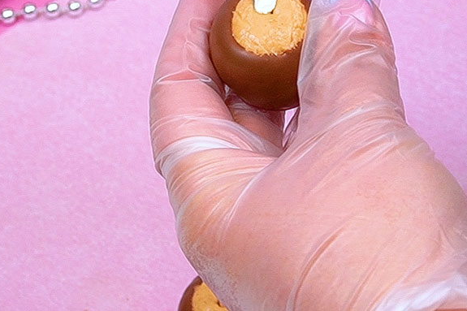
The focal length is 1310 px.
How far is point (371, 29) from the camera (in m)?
0.313
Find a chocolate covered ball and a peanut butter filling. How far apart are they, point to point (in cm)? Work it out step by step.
Chocolate covered ball: pixel (260, 48), depth ≈ 31.8 cm
Peanut butter filling: pixel (270, 25), depth ≈ 32.0 cm
Gap across the image ≈ 0.6 cm
Depth gap = 32.0 − 31.8 = 0.2 cm
Total distance = √(gap across the image² + depth gap²) = √(0.6² + 0.2²) = 0.6 cm
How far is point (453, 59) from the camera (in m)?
0.428
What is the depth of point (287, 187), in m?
0.285
